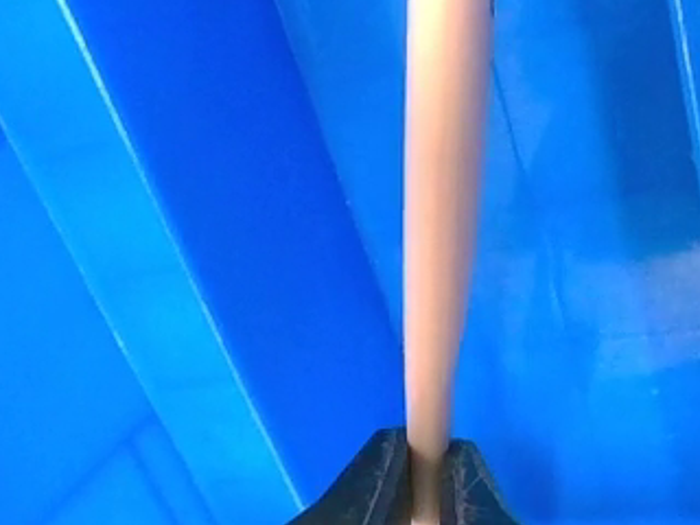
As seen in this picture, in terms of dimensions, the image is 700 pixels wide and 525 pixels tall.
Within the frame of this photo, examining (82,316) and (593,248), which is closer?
(593,248)

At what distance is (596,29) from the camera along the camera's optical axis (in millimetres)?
160

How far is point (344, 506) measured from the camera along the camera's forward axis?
0.106 meters

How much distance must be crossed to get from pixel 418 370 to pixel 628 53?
7.7cm

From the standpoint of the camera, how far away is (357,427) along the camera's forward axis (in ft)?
0.609

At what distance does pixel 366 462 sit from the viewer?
12.6cm

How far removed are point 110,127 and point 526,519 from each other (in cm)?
14.0

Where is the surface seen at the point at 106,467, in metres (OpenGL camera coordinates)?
(-0.064, -0.054, -0.232)

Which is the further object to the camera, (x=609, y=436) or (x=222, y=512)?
(x=222, y=512)

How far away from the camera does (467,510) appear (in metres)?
0.102

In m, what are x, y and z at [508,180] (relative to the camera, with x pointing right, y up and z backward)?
(0.033, 0.017, -0.179)

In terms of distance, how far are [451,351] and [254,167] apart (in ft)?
0.204

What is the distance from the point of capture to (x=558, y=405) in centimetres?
19.9

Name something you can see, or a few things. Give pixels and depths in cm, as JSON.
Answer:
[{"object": "thin pink toothbrush", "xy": [442, 154], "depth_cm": 10.9}]

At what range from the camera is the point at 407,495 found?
11.0 centimetres

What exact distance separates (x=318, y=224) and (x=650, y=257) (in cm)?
7.0

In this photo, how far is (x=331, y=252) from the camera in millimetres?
187

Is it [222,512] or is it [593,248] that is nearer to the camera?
[593,248]
